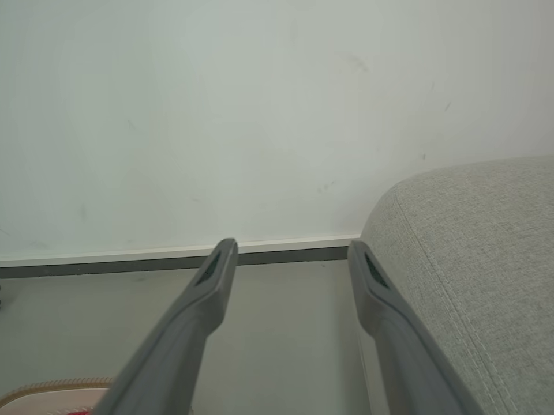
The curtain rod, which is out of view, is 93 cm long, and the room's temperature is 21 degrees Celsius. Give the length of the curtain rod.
The curtain rod is 93 cm long.

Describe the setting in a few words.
Indoors, by a pale wall.

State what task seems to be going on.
An open gripper is being held out near a wall, but it isn't yet clear what it will pick up.

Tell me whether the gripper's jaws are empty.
Yes, there is nothing between the jaws.

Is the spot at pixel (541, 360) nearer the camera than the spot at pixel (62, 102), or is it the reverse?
the spot at pixel (541, 360)

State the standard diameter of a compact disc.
A standard compact disc is 12 cm in diameter.

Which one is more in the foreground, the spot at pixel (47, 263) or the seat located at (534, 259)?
the seat located at (534, 259)

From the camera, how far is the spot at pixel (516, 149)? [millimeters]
approximately 518 mm

